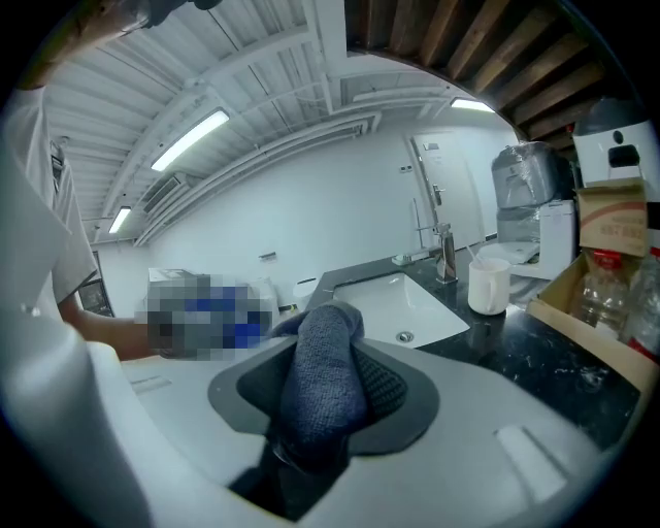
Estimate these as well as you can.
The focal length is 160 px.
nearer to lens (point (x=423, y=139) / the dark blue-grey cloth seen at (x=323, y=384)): the dark blue-grey cloth seen at (x=323, y=384)
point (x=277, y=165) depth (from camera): 232 cm
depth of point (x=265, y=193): 242 cm
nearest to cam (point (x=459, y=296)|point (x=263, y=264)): point (x=459, y=296)
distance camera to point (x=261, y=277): 265 cm
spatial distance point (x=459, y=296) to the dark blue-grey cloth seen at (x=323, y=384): 42 cm
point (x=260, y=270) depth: 266 cm
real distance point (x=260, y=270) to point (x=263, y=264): 13 cm
